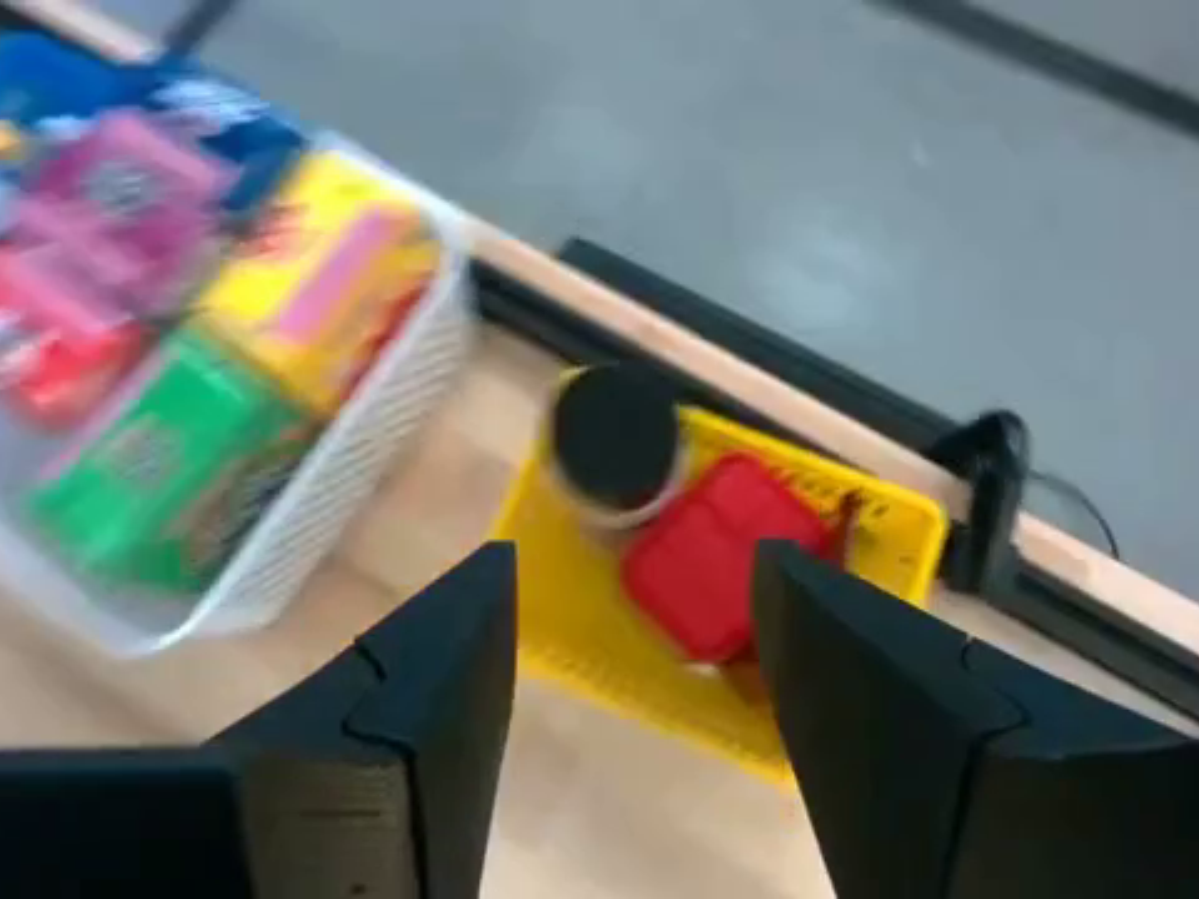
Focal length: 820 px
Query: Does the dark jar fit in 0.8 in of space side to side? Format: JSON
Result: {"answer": false}
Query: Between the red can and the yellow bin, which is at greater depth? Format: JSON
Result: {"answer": "yellow bin"}
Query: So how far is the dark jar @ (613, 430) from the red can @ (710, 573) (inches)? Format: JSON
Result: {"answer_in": 2.3}
